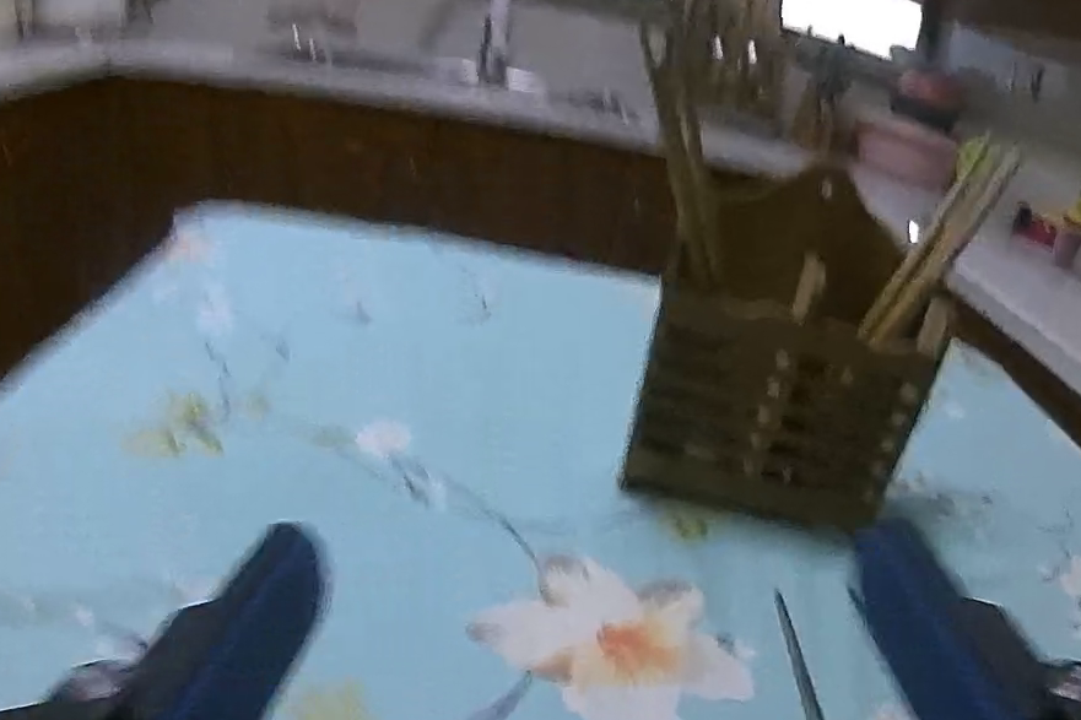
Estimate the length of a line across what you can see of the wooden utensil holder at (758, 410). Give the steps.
Real size ≈ 19.0 cm
Opposite edges: (761, 515), (836, 166)
Apparent size = √((836 - 761)² + (515 - 166)²) = 357 px
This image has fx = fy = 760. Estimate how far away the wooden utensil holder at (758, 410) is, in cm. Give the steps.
Distance = focal length · real size / apparent size = 760 · 19.0 / 357 = 40.4 cm
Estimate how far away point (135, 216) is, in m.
1.332
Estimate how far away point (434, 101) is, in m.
1.286
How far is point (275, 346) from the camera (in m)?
0.446
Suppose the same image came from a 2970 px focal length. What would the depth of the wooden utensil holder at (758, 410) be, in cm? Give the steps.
Distance = focal length · real size / apparent size = 2970 · 19.0 / 357 = 158.1 cm
